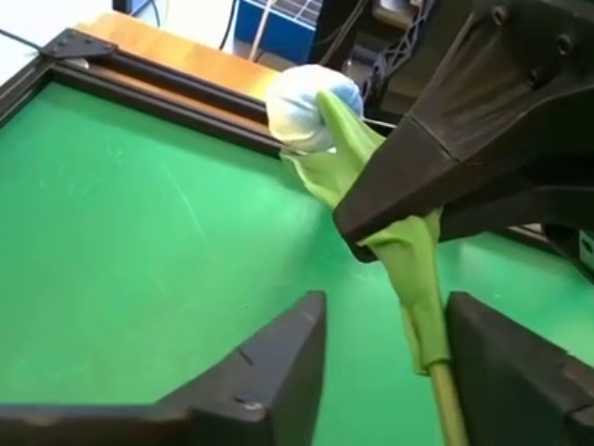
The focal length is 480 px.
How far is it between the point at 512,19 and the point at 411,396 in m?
0.358

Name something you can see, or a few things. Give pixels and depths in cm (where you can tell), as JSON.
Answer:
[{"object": "stem", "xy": [437, 374], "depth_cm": 9.7}, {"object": "white bud", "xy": [305, 103]}]

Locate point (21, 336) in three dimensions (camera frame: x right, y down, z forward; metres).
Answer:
(-0.202, 0.084, 0.370)

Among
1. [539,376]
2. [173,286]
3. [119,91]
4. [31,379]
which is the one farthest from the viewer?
[119,91]

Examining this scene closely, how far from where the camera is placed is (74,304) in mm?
395

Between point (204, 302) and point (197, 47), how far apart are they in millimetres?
376

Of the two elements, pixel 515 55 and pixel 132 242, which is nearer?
pixel 515 55

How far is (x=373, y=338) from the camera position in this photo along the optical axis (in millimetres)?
439

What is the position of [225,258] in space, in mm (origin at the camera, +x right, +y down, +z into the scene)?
(-66, 34, 455)

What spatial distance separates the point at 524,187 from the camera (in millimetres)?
122

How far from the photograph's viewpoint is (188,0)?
2.285 m

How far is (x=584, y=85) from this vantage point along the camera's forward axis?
0.342 feet

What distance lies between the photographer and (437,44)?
1.405 ft

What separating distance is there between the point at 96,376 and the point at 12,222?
0.159 meters

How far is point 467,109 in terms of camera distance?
0.126 m

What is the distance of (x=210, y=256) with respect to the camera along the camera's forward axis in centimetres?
45.4

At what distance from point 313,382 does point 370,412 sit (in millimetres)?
343

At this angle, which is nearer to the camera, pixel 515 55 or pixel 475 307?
pixel 475 307
